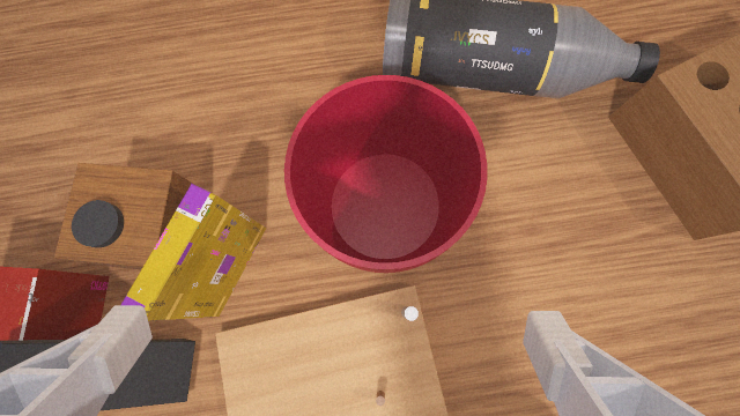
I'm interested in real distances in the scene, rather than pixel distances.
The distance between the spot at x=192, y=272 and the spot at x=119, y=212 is 71 mm.
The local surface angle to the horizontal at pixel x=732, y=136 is 0°.
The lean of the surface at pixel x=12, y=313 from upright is 90°.
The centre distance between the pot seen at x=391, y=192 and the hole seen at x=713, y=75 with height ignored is 237 mm.
